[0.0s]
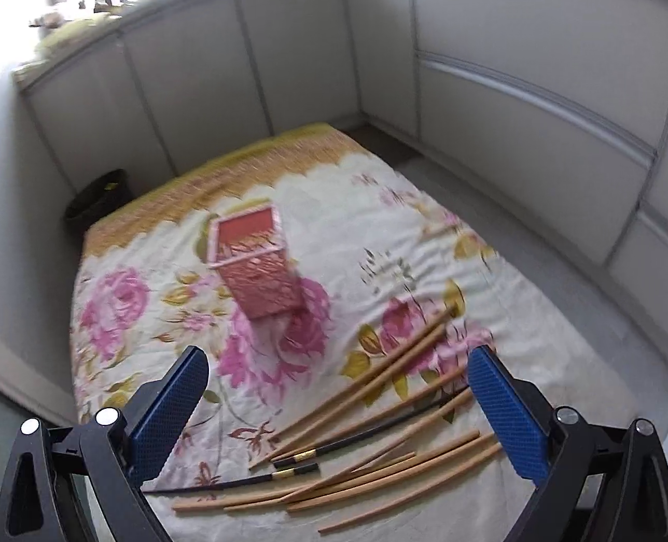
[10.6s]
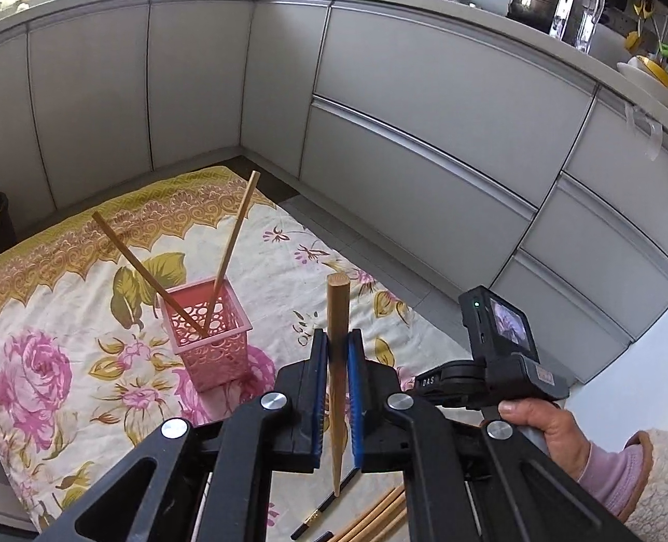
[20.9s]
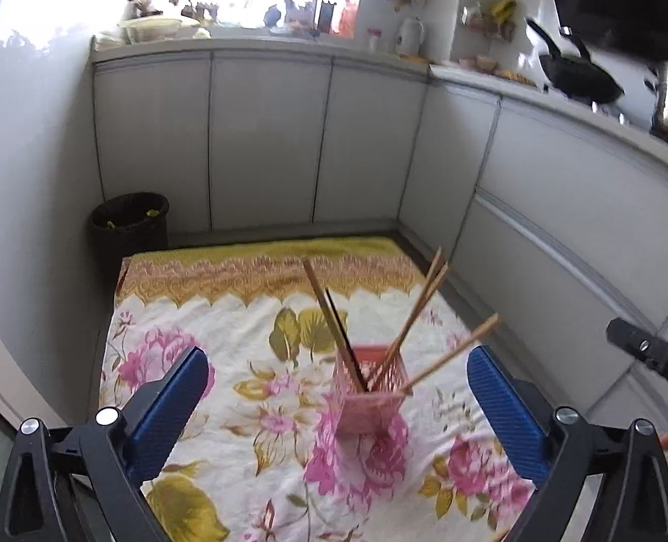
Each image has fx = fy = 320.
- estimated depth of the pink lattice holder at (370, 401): 32.2 centimetres
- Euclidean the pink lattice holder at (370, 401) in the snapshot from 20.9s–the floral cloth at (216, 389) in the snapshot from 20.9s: 21.4 centimetres
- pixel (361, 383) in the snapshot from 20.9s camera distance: 36.3 centimetres
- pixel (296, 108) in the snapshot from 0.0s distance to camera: 114.4 centimetres
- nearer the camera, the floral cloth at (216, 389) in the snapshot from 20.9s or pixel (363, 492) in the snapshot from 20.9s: pixel (363, 492) in the snapshot from 20.9s
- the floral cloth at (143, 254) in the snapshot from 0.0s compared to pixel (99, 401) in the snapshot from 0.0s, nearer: pixel (99, 401) in the snapshot from 0.0s
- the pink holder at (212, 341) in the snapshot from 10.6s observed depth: 26.6 centimetres
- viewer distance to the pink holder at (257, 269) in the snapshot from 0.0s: 31.1 centimetres
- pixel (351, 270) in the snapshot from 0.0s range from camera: 39.6 centimetres
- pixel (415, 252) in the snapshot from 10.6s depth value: 92.4 centimetres
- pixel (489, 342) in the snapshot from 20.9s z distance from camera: 97.2 centimetres
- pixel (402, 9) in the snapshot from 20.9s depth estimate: 127.4 centimetres
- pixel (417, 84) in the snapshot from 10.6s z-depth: 67.1 centimetres
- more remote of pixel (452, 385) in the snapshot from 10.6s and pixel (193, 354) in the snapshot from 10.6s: pixel (193, 354) in the snapshot from 10.6s
